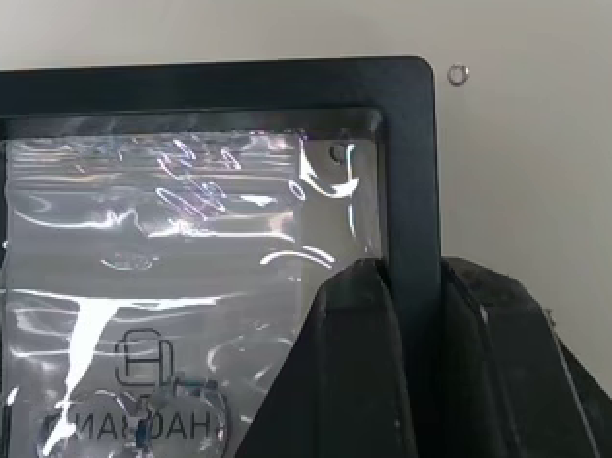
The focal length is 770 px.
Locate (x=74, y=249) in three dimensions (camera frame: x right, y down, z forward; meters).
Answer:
(-0.029, 0.003, 0.099)

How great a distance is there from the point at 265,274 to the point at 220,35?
0.140ft

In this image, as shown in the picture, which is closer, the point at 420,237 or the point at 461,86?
the point at 420,237

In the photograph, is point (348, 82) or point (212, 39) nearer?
point (348, 82)

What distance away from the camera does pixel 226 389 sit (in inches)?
3.72

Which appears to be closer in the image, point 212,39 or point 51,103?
point 51,103

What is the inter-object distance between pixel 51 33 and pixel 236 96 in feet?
0.156

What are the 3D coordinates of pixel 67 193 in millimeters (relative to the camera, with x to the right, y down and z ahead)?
(-30, -5, 99)

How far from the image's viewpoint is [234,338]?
0.313 feet

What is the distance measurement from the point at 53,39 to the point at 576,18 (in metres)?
0.081

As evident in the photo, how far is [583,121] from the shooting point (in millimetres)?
108

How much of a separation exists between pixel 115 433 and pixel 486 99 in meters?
0.068

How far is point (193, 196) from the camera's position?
9.8cm

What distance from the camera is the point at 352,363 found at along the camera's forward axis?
0.233ft

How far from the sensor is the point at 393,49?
4.49 inches

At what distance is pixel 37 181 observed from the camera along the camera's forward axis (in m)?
0.099

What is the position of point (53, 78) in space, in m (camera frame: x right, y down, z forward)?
(-0.030, -0.018, 0.092)

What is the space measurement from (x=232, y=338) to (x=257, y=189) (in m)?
0.019

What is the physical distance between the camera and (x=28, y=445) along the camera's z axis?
96 millimetres

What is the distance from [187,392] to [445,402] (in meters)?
0.032

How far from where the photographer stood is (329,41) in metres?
0.116
